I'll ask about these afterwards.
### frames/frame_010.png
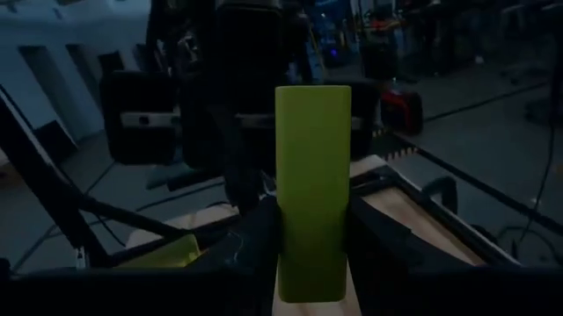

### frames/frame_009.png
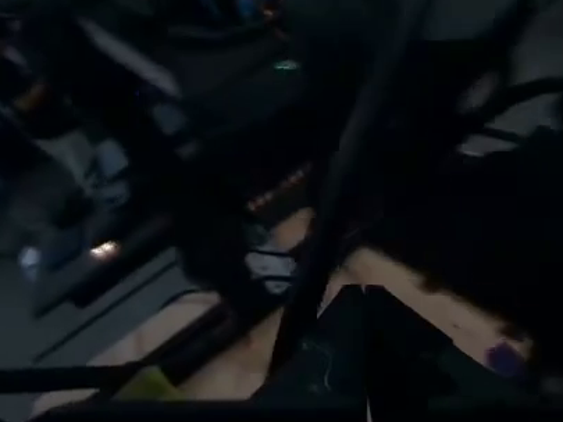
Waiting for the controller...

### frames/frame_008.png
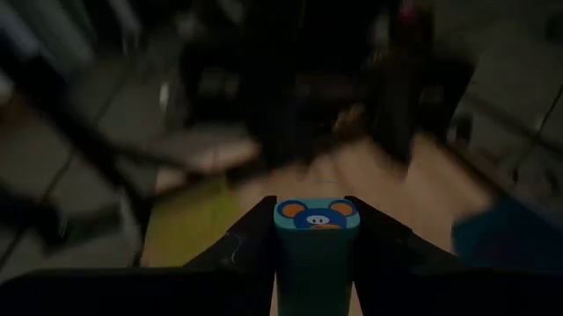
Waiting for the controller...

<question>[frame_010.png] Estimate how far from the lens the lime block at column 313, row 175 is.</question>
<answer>Roughly 9.5 cm</answer>
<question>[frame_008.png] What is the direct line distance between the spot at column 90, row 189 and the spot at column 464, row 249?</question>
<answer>Roughly 286.3 cm</answer>
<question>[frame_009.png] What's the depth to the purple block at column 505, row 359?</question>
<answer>Roughly 39.0 cm</answer>
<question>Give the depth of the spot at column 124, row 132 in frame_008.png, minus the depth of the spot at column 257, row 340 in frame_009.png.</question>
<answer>252.2 cm</answer>
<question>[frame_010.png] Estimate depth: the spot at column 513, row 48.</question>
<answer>Roughly 376.9 cm</answer>
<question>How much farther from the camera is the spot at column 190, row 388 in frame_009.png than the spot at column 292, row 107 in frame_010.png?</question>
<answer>48.5 cm</answer>
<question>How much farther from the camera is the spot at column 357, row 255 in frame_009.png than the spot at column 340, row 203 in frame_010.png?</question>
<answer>52.2 cm</answer>
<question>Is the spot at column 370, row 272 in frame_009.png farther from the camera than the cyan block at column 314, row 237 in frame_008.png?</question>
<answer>Yes</answer>
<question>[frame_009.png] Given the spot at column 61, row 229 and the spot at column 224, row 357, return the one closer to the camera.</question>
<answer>The spot at column 224, row 357</answer>
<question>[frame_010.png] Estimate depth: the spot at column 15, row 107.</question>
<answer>Roughly 52.6 cm</answer>
